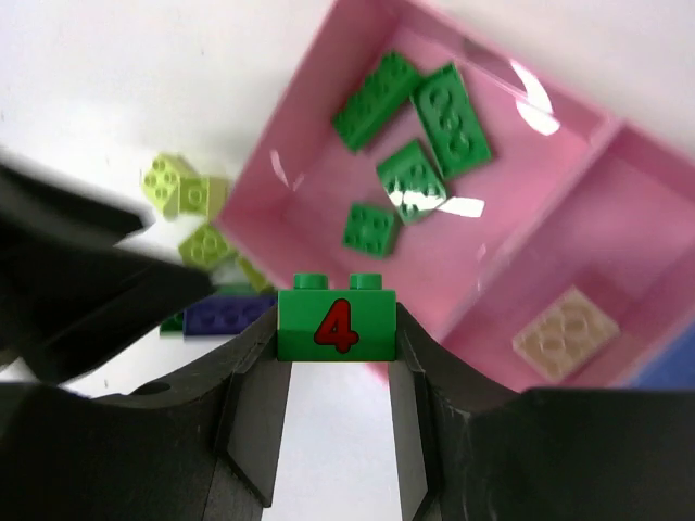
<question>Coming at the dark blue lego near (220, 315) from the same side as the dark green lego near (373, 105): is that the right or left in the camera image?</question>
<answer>Right</answer>
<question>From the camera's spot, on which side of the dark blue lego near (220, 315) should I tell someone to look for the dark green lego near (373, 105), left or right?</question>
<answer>Right</answer>
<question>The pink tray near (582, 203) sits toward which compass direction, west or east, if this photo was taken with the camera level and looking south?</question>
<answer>West</answer>
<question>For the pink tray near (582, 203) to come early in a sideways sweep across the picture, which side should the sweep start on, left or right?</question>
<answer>Right</answer>
